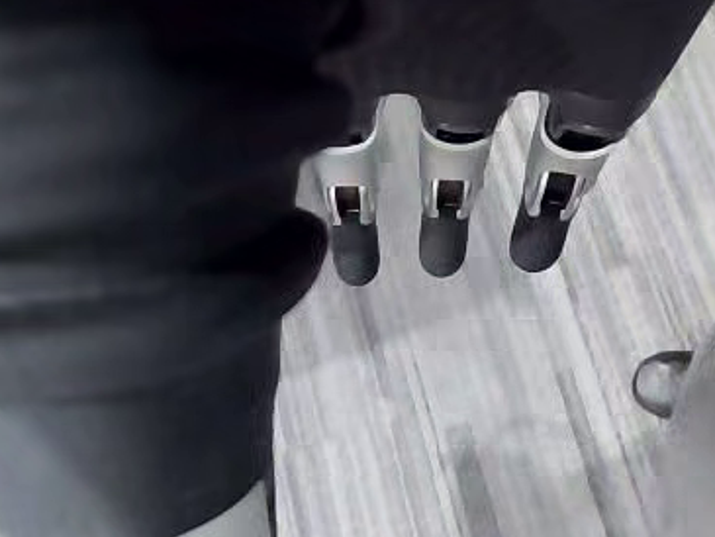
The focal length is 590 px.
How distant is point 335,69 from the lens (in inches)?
2.62

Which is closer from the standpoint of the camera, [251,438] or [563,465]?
[251,438]

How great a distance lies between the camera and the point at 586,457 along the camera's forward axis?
0.555 m

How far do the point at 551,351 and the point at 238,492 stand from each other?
577 mm

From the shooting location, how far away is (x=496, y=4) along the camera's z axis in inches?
3.20

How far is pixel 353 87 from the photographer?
7.8 cm

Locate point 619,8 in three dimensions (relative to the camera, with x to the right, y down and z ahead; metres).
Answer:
(0.037, -0.036, 0.085)

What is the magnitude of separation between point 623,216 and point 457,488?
1.098ft

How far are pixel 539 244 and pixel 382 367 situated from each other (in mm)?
519

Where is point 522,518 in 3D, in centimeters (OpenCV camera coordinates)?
(16.7, 25.4, 56.7)

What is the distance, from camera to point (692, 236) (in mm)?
567

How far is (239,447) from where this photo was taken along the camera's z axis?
6.5 cm

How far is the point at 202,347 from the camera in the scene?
57 millimetres

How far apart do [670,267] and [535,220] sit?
1.571 ft

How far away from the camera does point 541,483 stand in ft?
1.861

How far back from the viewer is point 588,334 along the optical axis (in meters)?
0.585

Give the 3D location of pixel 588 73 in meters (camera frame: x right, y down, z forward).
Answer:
(0.038, -0.032, 0.099)

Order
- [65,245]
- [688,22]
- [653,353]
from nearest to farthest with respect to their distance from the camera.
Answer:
[65,245] < [688,22] < [653,353]

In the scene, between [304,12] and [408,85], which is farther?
[408,85]

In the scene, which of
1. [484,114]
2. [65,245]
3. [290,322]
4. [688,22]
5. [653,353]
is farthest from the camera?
[290,322]

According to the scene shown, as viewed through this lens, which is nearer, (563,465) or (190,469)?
(190,469)

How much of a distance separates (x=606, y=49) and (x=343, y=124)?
51 millimetres
